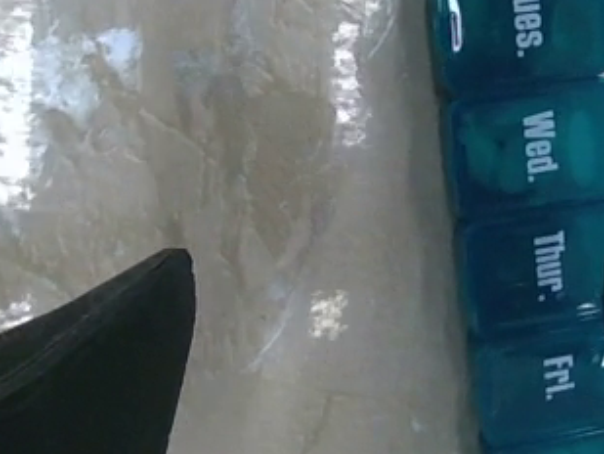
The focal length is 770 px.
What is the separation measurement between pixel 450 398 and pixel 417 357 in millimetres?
16

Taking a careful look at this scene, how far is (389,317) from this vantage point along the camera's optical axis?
7.77 inches

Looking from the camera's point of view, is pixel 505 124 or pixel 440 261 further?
pixel 440 261

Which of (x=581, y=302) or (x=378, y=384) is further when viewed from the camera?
(x=378, y=384)

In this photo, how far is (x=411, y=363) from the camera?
20.1 cm

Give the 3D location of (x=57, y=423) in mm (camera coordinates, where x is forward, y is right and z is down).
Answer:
(96, -28, 23)

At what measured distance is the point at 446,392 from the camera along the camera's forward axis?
0.671ft

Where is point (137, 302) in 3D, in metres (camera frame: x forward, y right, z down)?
(0.121, -0.024, 0.011)

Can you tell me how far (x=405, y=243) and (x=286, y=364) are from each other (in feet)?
0.140

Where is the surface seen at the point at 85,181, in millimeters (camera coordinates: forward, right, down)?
(182, -49, -11)

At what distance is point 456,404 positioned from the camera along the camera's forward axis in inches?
8.09

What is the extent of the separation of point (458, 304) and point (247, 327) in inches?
2.07

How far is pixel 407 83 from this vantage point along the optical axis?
0.594ft

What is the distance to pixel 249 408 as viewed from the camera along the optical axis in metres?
0.201

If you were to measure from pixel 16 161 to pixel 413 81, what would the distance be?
0.092 metres

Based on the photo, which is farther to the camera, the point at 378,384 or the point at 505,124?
the point at 378,384

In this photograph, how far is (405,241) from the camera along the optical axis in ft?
0.630

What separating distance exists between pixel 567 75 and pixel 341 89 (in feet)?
0.172

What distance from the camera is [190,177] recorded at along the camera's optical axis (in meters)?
0.184

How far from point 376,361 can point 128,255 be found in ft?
0.220

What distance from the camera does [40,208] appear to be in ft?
0.601
